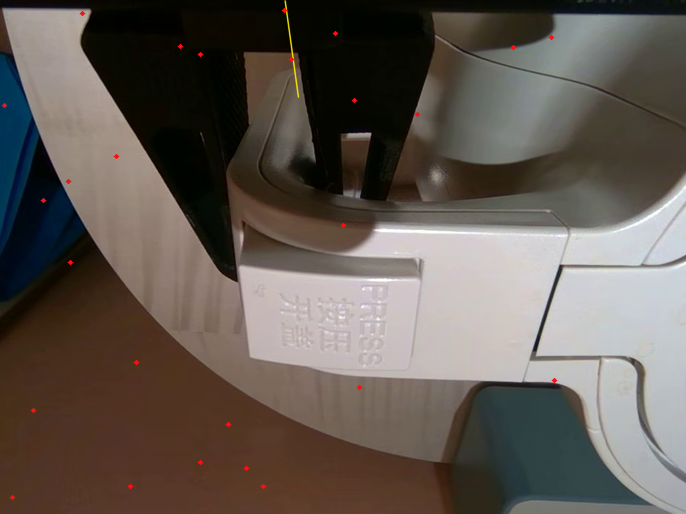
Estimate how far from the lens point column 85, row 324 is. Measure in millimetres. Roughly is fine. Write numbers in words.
Four hundred ninety-five millimetres
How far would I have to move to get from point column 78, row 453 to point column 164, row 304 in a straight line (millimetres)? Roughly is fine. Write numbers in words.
One hundred seventy-six millimetres
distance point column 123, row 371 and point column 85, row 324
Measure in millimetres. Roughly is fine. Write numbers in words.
Ninety-seven millimetres
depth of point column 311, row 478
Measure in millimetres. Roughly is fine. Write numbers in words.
Three hundred sixty-one millimetres
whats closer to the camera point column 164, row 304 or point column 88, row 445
Point column 164, row 304
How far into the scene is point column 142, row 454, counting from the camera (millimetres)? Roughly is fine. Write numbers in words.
Three hundred sixty-two millimetres
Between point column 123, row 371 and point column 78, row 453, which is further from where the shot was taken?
Point column 123, row 371
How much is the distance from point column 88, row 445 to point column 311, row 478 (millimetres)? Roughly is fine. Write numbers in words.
One hundred eighty-three millimetres
